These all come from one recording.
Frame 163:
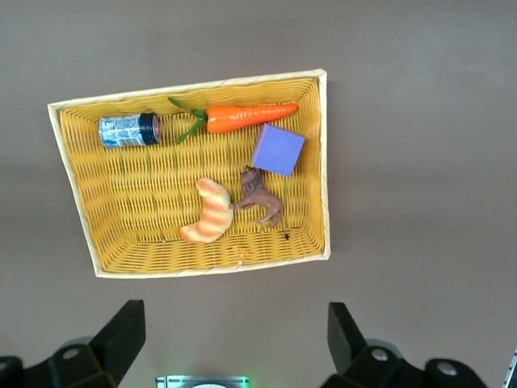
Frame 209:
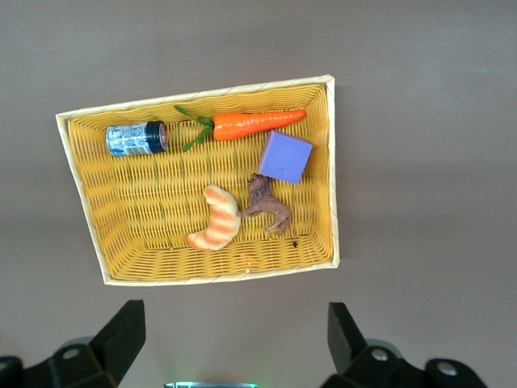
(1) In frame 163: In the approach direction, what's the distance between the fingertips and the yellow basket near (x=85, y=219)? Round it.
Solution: 13 inches.
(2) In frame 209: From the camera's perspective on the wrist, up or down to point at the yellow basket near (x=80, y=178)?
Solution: Up.
